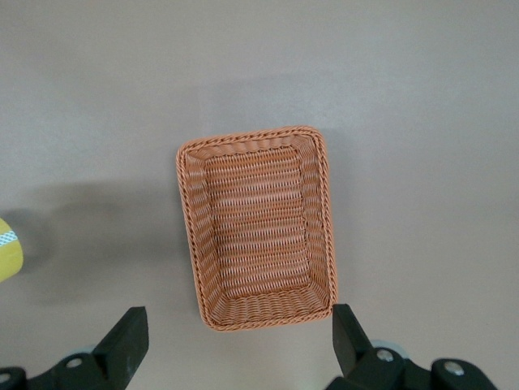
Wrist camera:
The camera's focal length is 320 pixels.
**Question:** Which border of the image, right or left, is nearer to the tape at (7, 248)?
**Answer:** Left

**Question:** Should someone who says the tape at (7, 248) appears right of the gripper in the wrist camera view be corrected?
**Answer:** Yes

